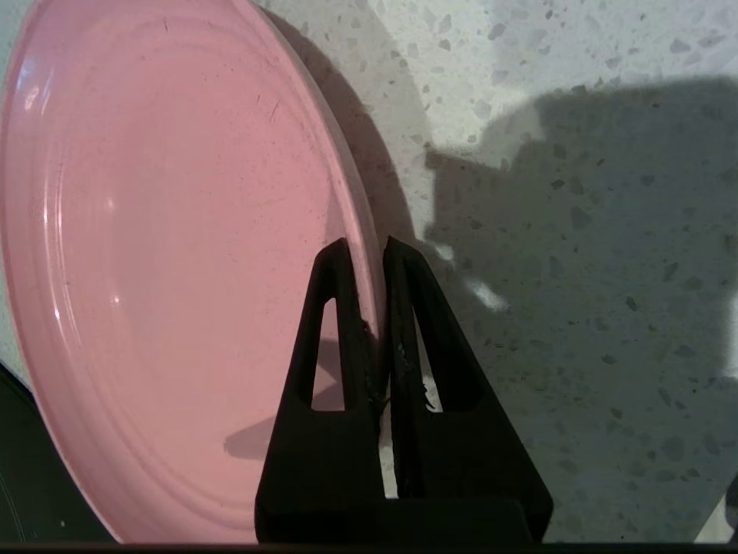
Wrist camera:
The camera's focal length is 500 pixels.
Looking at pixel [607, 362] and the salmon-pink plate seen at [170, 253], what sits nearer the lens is pixel [607, 362].
